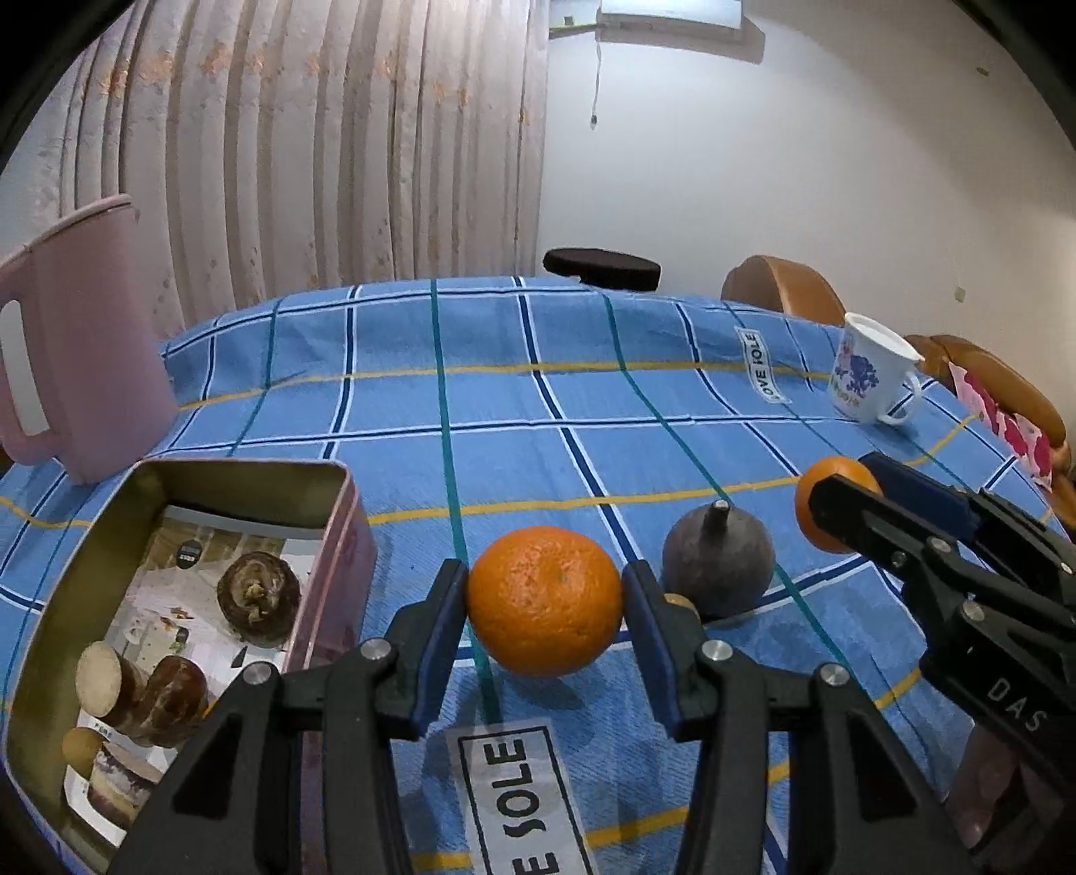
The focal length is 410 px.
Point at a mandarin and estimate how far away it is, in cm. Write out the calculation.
Location: (543, 587)
Edges: (467, 601), (621, 601)
Size in the image = 621 - 467 = 154 px
Physical size: about 4.3 cm
Distance from the camera = focal length * physical size / size in the image = 410 * 4.3 / 154 = 11.4 cm
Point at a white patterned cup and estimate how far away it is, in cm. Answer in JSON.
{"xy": [875, 359], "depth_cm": 30.3}
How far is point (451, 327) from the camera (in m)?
0.33
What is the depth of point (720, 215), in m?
1.95
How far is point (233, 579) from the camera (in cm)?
13.1
